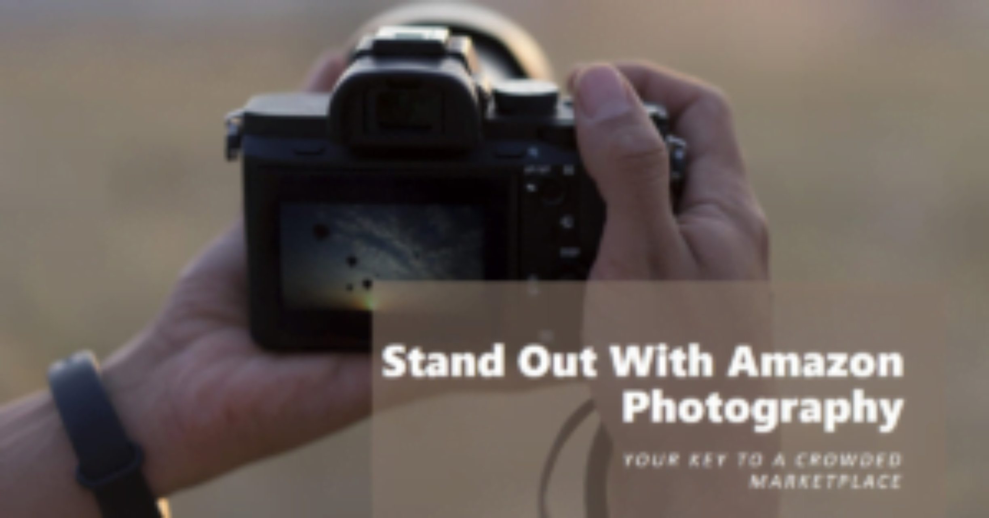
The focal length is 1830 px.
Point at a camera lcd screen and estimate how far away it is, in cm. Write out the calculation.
Pixel: (375, 250)
Edge pixels: (282, 263), (483, 237)
Apparent span = √((483 - 282)² + (263 - 237)²) = 203 px
Real span ≈ 6.0 cm
Distance from the camera = focal length × real span / apparent span = 1830 × 6.0 / 203 = 54.1 cm
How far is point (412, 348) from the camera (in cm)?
55.4
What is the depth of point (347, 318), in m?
0.548
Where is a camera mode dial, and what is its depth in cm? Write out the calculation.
Pixel: (526, 97)
Edge pixels: (494, 95), (559, 97)
Apparent span = √((559 - 494)² + (97 - 95)²) = 65 px
Real span ≈ 1.9 cm
Distance from the camera = focal length × real span / apparent span = 1830 × 1.9 / 65 = 53.5 cm
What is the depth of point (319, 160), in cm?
53.0
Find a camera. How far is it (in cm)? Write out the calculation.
Pixel: (408, 184)
Edge pixels: (246, 228), (666, 121)
Apparent span = √((666 - 246)² + (228 - 121)²) = 433 px
Real span ≈ 12.7 cm
Distance from the camera = focal length × real span / apparent span = 1830 × 12.7 / 433 = 53.7 cm
